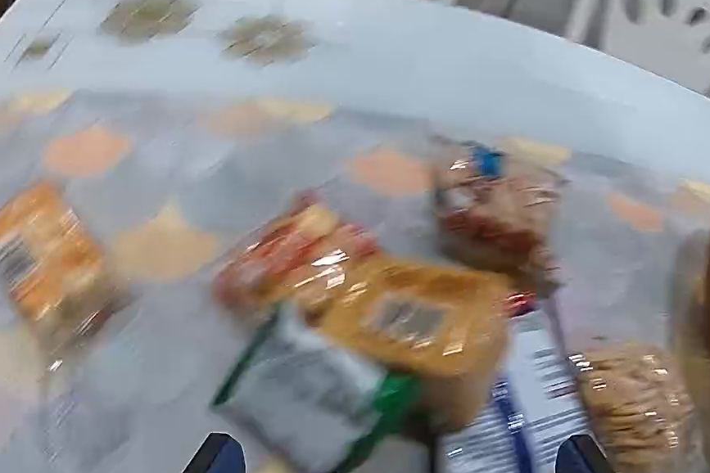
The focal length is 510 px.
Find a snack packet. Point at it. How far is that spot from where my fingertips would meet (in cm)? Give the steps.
Where the fingertips would meet: at (396, 440), depth ~ 13.1 cm
Snack packet: at (314, 401), depth ~ 19.3 cm
Forward = object depth - fingertip depth = 19.3 - 13.1 = 6.2 cm
Right of the fingertips ~ -3.2 cm
Down from the fingertips ~ 0.1 cm
Straight-line distance = sqrt(forward**2 + right**2 + down**2) = sqrt(6.2**2 + (-3.2)**2 + 0.1**2) = 7.0 cm
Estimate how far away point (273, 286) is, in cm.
22.4
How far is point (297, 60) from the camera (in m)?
0.35
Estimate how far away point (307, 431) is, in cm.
20.1
